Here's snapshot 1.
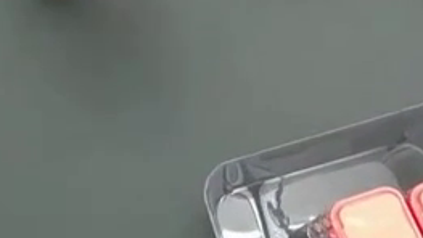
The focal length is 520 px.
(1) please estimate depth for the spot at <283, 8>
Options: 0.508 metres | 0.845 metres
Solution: 0.508 metres
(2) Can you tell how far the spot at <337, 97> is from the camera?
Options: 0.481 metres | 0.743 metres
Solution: 0.481 metres
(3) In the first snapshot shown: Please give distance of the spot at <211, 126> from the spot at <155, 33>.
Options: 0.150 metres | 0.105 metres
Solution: 0.105 metres
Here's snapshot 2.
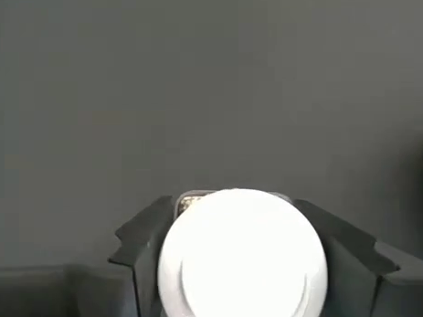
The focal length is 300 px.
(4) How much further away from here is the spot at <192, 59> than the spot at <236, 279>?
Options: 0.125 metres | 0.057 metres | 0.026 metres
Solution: 0.125 metres
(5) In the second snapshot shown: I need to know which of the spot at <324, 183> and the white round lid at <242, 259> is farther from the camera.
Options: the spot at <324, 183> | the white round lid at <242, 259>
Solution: the spot at <324, 183>
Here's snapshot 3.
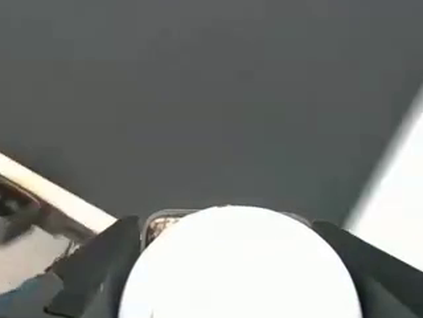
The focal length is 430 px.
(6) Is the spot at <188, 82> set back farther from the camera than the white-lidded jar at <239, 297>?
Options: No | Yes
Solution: Yes
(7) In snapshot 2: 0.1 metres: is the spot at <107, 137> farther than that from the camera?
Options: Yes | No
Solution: Yes
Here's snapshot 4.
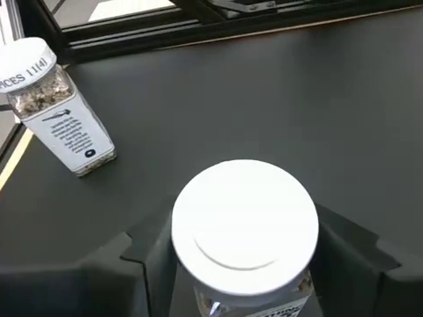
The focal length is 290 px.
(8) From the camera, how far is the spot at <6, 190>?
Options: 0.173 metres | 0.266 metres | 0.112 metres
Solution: 0.266 metres
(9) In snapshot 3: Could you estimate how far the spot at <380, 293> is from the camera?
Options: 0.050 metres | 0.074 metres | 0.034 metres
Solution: 0.074 metres
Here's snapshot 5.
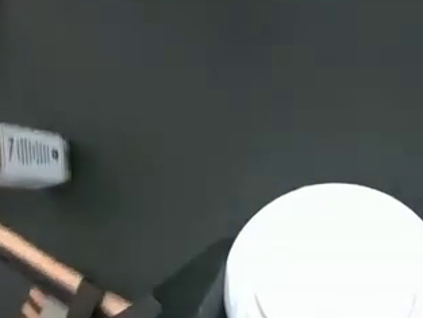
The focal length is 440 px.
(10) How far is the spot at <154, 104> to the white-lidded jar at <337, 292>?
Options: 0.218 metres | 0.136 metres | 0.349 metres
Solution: 0.349 metres
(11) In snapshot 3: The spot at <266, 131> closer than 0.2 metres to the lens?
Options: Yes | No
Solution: No
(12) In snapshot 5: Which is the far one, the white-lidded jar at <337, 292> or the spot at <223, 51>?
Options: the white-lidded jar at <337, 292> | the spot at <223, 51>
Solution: the spot at <223, 51>
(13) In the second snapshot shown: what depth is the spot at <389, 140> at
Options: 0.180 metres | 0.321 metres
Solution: 0.180 metres
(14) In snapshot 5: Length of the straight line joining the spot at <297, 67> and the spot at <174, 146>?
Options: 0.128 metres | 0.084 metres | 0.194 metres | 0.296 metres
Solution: 0.128 metres
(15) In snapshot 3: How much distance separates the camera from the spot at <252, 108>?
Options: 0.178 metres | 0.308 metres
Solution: 0.308 metres
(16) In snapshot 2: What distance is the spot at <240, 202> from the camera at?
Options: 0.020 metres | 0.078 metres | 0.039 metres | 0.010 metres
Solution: 0.078 metres
